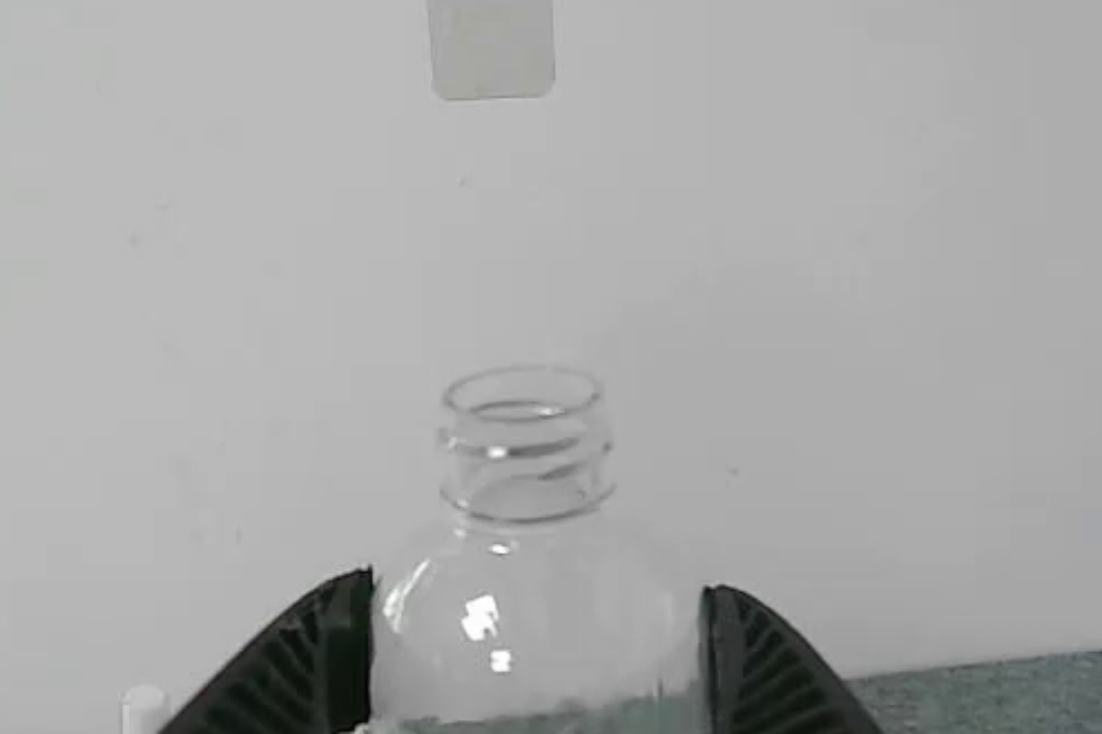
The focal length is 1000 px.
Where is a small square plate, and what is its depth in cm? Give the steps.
Position in the image: (494, 30)
Endpoints: (428, 35), (551, 28)
Apparent size = √((551 - 428)² + (35 - 28)²) = 123 px
Physical size ≈ 6.1 cm
Depth = focal length · physical size / apparent size = 1000 · 6.1 / 123 = 49.6 cm
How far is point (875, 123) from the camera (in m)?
0.524
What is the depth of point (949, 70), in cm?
51.6
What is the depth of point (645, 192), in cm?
53.1
